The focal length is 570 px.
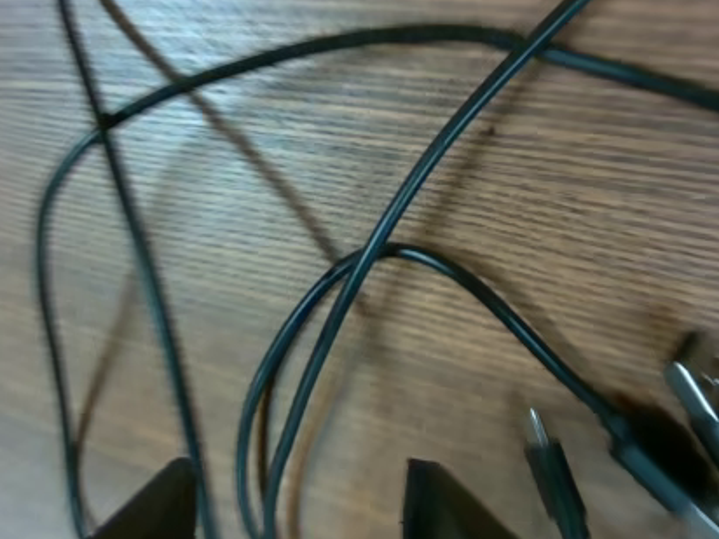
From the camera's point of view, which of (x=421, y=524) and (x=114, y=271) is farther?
(x=114, y=271)

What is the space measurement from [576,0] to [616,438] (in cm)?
8.7

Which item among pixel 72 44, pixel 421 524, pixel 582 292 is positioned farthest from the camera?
pixel 72 44

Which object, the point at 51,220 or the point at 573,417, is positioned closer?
the point at 573,417

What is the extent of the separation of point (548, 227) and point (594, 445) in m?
0.049

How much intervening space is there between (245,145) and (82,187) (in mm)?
53

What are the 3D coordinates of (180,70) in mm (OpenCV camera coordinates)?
(-45, -50, 139)

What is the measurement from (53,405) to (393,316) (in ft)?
0.386

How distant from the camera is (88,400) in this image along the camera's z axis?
169 mm

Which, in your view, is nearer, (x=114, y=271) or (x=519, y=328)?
(x=519, y=328)

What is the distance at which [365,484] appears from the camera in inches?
5.75

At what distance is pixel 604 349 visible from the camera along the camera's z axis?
0.124 m

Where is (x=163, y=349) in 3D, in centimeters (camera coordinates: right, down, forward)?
(-5.6, 2.3, 15.6)

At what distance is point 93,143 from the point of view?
150 mm

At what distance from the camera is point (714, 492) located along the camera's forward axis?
0.121m

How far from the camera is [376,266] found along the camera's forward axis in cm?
13.4

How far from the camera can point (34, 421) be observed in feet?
0.581

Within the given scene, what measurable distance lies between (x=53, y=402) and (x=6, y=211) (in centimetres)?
6.2

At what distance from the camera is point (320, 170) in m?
0.134

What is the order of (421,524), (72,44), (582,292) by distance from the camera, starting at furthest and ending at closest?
(72,44), (582,292), (421,524)

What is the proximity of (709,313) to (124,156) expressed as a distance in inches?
5.56

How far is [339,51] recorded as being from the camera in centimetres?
12.7

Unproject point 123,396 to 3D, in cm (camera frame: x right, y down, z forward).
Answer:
(-7.1, 3.8, 16.4)
